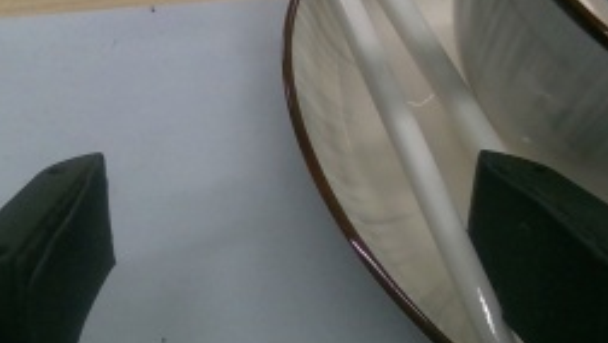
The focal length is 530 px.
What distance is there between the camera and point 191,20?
167mm

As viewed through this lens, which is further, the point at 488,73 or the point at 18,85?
the point at 18,85

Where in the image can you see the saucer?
(355, 163)

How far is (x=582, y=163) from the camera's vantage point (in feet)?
0.294

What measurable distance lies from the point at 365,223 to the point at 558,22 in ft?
0.184

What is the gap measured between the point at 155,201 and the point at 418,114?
0.077 m

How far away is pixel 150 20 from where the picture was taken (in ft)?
0.539

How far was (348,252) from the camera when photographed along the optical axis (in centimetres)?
13.5

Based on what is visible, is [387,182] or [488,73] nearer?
[488,73]

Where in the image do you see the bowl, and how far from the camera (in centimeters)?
(597,68), 8.2 centimeters

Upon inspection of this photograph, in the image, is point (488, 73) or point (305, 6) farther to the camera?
point (305, 6)

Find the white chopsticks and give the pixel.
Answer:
(401, 121)

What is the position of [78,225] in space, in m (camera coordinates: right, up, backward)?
(-0.034, -0.008, -0.076)

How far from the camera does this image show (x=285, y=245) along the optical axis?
0.133 m

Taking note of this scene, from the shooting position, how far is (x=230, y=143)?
0.145 meters

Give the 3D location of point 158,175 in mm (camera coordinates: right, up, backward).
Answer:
(-39, -1, -137)

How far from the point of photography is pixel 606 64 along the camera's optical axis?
0.080 m

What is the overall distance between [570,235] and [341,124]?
73mm

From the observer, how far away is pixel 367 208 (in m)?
0.126
